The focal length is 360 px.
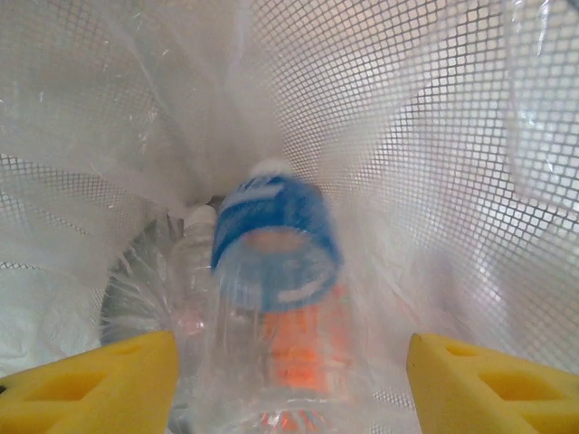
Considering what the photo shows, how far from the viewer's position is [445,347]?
0.08 meters

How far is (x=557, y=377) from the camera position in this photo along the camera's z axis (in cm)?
6.8

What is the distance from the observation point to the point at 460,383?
0.07 metres

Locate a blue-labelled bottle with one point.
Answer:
[277, 246]

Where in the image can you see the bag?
[426, 136]

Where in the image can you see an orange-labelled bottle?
(303, 339)

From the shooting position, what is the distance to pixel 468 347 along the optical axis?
3.17 inches

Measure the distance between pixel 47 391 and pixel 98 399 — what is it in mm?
14

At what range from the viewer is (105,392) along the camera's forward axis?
63 mm

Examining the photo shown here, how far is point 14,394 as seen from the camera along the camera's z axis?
0.204 ft

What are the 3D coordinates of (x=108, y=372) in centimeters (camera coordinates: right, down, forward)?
(-3.5, 3.0, 7.0)

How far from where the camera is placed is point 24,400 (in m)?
0.06

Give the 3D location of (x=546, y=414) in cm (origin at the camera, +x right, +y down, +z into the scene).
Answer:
(4.2, 3.2, 5.8)

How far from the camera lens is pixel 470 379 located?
67mm

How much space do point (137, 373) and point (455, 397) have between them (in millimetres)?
63
